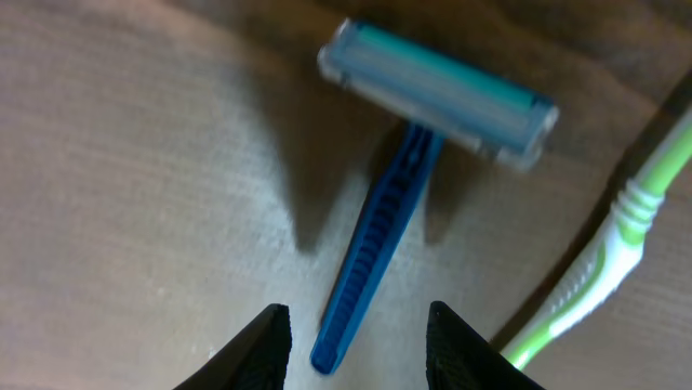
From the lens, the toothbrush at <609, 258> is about 9 centimeters away.
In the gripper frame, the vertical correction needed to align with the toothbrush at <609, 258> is 2 centimeters up.
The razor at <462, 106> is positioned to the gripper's right.
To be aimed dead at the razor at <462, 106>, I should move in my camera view up.
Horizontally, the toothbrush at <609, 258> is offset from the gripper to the right.
